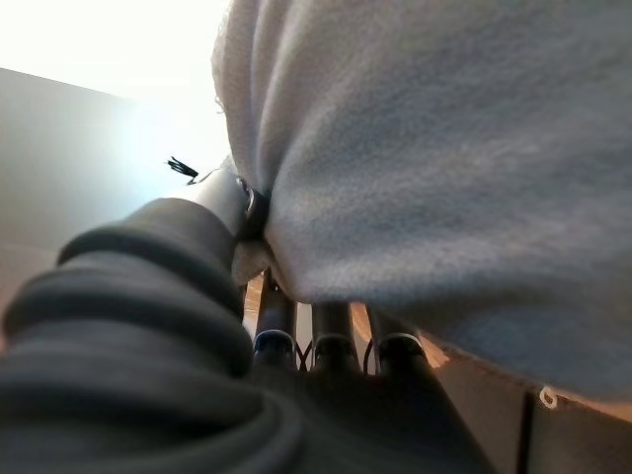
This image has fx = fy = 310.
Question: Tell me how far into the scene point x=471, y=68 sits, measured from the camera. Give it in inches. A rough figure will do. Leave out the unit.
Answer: 2

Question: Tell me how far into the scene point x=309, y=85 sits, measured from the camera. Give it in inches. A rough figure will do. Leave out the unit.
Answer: 3

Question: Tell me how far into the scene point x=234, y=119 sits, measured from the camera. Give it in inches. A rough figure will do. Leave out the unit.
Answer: 4

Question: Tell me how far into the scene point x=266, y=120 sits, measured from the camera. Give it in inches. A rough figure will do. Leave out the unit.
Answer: 4

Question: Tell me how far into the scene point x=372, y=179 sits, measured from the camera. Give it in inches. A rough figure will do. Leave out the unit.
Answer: 3

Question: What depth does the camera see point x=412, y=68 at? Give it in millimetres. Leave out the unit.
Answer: 63

